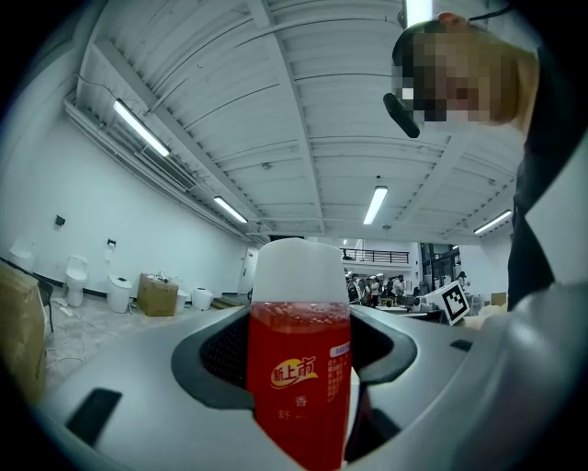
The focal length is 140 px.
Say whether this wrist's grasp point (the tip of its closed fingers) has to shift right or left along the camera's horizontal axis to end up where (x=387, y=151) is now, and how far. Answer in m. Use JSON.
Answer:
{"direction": "right", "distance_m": 1.212}

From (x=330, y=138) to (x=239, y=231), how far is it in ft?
14.028

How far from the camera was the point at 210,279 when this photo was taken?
4.041 m

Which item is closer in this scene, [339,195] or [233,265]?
[339,195]

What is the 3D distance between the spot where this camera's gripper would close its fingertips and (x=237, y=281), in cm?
600.7

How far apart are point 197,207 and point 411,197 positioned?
191.45 inches

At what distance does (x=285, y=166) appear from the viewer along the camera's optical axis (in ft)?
7.063

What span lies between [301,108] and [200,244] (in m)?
4.176

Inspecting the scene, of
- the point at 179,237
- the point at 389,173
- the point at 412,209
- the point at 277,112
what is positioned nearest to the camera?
the point at 277,112

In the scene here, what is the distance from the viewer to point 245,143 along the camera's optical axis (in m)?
1.775

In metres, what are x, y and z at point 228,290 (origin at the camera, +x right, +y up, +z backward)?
(-2.621, -2.042, -4.798)

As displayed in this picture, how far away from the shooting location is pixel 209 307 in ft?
10.914

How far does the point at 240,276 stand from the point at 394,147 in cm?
614.9

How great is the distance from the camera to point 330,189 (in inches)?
99.49

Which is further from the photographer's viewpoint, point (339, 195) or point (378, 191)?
point (339, 195)

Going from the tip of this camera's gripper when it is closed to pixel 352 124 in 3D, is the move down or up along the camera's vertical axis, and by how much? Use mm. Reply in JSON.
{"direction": "up", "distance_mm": 1376}

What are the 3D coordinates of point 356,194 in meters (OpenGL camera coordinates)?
(1.178, 0.832, -2.530)

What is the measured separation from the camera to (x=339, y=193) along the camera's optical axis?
2.611m

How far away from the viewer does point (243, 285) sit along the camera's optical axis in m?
5.588

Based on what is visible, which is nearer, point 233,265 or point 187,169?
point 187,169

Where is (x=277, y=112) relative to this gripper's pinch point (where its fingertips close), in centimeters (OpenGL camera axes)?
(-24.3, 152.8, -119.8)

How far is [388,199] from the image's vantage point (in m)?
2.438

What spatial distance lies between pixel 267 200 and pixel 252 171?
95.7 cm

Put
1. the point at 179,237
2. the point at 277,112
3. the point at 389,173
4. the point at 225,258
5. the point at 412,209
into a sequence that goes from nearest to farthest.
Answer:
the point at 277,112, the point at 389,173, the point at 412,209, the point at 179,237, the point at 225,258

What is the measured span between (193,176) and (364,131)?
3.273 metres

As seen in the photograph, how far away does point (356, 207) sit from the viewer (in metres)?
2.939
